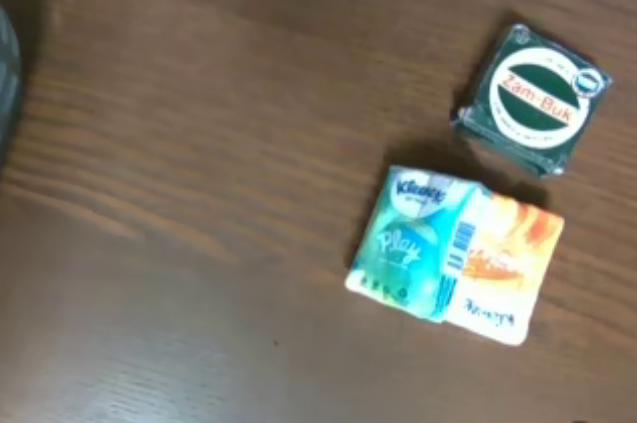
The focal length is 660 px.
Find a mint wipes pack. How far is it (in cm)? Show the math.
Pixel: (412, 256)
Edges: (393, 305), (443, 175)
Size in the image = √((443 − 393)² + (305 − 175)²) = 139 px
True size ≈ 7.3 cm
Depth = focal length × true size / size in the image = 660 × 7.3 / 139 = 34.7 cm
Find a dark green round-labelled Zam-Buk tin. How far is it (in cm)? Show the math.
Pixel: (541, 87)
Edges: (504, 152), (564, 46)
Size in the image = √((564 − 504)² + (152 − 46)²) = 122 px
True size ≈ 6.7 cm
Depth = focal length × true size / size in the image = 660 × 6.7 / 122 = 36.2 cm
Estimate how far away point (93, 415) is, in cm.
38.0
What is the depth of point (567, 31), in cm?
38.4
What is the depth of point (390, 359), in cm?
37.8
